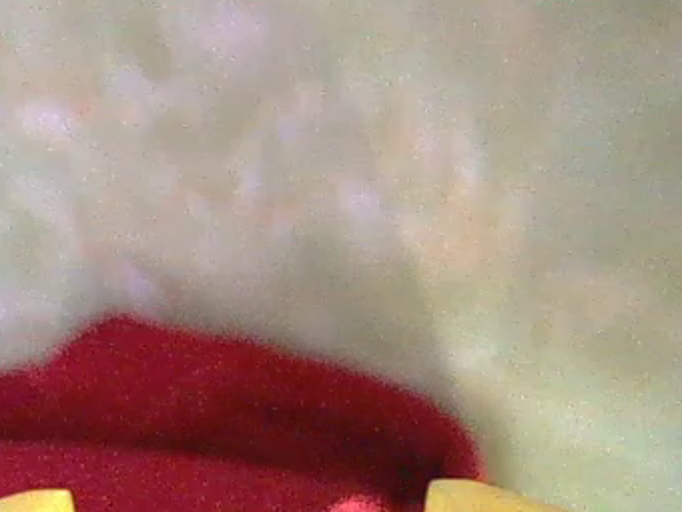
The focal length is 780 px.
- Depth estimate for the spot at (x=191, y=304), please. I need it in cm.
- around 13.4 cm
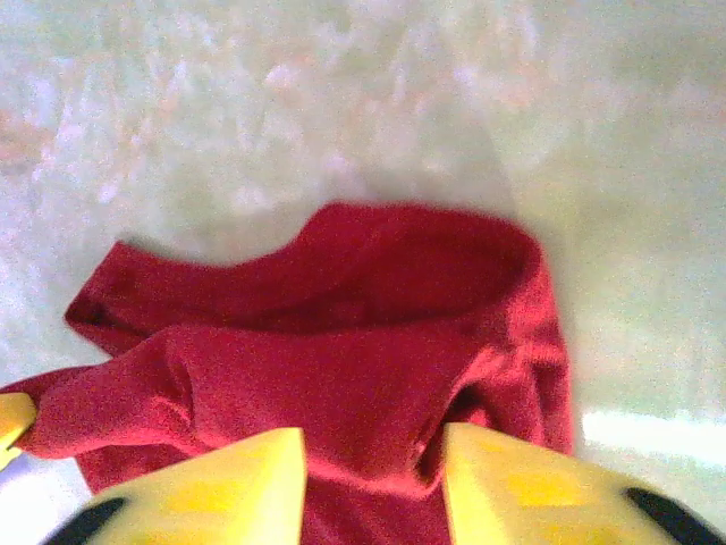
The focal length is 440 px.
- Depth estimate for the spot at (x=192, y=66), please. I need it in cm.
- around 15.8 cm
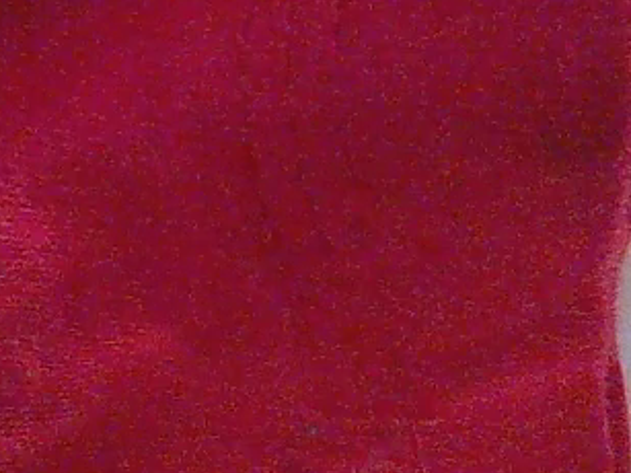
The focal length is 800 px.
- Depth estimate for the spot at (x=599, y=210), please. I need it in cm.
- around 7.6 cm
